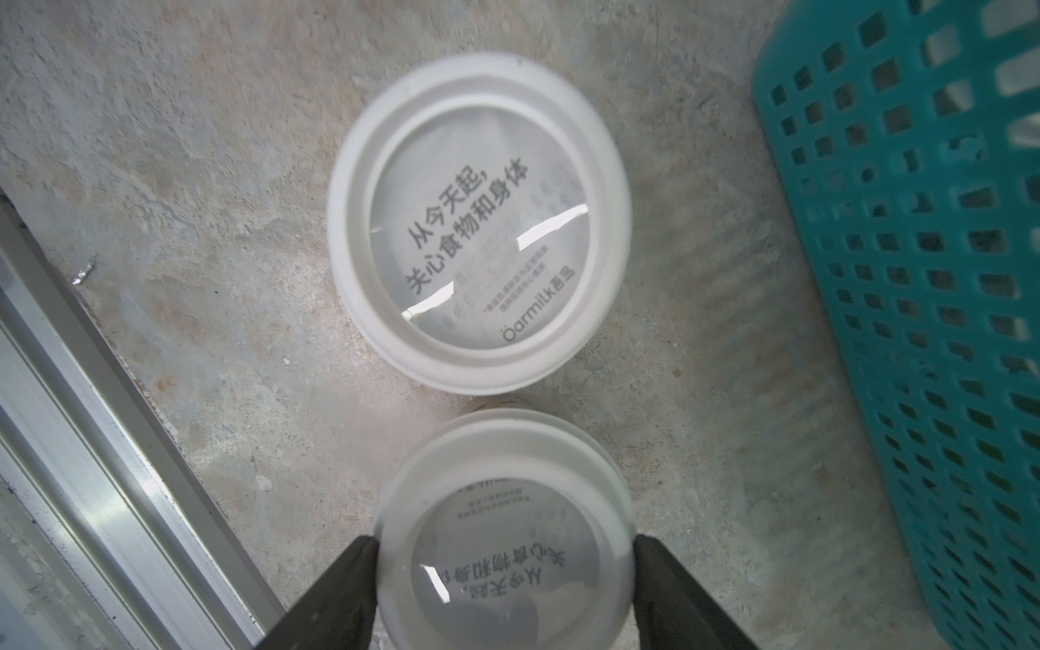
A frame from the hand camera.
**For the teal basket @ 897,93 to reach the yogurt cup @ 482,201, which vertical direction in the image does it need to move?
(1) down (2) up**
1

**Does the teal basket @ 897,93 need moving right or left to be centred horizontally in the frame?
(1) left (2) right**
1

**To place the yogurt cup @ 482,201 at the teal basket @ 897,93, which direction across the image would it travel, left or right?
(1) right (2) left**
1

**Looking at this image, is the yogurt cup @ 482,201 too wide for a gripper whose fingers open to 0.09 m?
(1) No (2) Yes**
1

